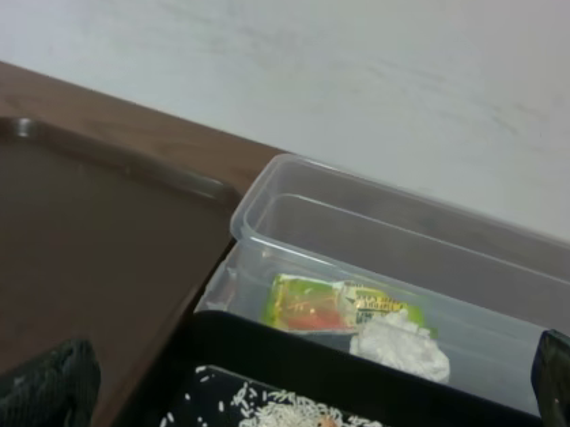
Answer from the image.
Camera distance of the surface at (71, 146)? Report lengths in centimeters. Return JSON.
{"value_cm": 48.0}
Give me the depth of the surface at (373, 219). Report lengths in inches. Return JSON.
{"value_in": 14.3}
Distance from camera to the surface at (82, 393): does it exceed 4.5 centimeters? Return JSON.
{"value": true}
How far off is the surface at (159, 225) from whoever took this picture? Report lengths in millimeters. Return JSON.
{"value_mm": 406}
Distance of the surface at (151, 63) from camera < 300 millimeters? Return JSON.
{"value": false}
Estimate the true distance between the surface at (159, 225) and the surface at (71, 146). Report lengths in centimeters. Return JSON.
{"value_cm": 15.9}
